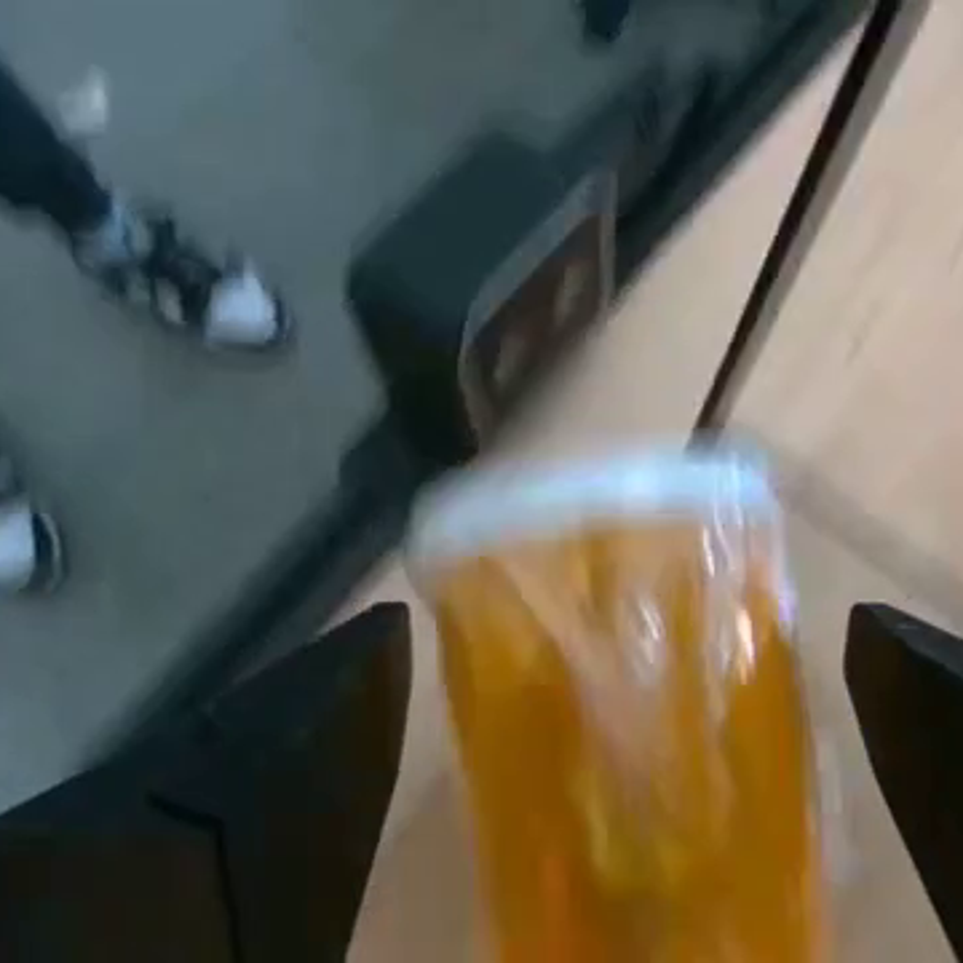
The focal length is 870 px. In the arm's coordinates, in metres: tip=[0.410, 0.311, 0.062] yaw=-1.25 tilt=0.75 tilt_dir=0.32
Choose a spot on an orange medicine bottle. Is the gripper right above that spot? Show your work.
Orange medicine bottle: at (629, 723)
Where the gripper would land: (641, 635)
Error right in the picture: about -0.003 m
Error up in the picture: about -0.014 m
Picture right, in the arm's axes = (cos(yaw), sin(yaw)) = (cos(-1.25), sin(-1.25)) = (0.315, -0.949)
Picture up, in the arm's axes = (-sin(yaw), cos(yaw)) = (0.949, 0.315)
Move = error right * picture right + error up * picture up = -0.003 * (0.315, -0.949) + (-0.014) * (0.949, 0.315) = (-0.014, -0.002) m
Target = tip + move = (0.410, 0.311) + (-0.014, -0.002) = (0.396, 0.309) m
Distance to move = sqrt((-0.014)^2 + (-0.002)^2) = 0.014 m
Lined up (within 0.02 m)? 0.014 < 0.02, so yes
